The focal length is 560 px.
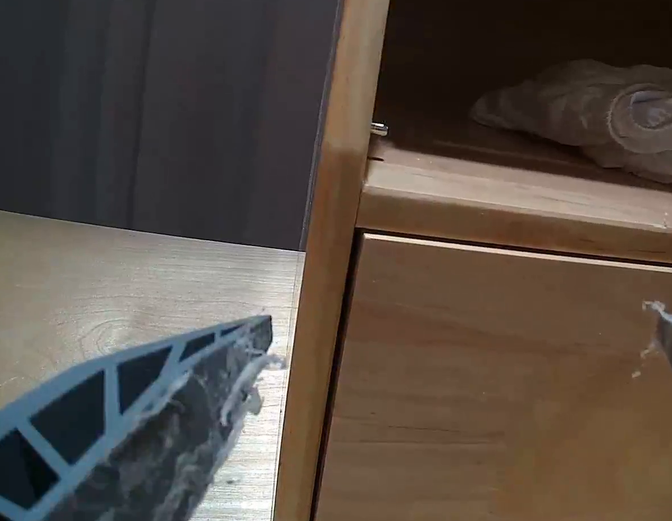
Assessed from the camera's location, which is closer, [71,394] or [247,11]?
[71,394]

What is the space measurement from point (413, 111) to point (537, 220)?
19.6cm

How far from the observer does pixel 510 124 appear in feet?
1.11

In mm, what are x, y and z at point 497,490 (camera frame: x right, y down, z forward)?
(61, 93, 220)

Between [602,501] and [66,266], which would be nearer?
[602,501]

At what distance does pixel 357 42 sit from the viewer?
16.1 centimetres

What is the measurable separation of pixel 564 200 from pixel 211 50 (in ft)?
2.70

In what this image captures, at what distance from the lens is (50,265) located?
17.92 inches

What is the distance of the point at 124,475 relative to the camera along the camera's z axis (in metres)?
0.08

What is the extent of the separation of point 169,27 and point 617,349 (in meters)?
0.88

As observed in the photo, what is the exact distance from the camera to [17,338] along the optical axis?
0.36 metres

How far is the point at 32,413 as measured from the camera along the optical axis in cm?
8.1

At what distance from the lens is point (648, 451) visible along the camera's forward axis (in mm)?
218

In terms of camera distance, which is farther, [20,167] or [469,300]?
[20,167]

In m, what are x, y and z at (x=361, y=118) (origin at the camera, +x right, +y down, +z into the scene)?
(0.006, -0.041, 0.164)

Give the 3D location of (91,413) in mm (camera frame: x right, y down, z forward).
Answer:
(-36, 23, 89)

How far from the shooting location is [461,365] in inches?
7.69

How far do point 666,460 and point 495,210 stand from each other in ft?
0.48

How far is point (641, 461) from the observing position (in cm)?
22.0

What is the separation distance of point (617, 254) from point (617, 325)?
1.11 inches

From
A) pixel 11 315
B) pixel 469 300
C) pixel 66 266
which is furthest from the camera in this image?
pixel 66 266

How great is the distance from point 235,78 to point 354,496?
819mm

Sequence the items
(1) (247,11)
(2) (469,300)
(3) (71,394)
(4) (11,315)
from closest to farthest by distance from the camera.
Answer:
(3) (71,394) → (2) (469,300) → (4) (11,315) → (1) (247,11)
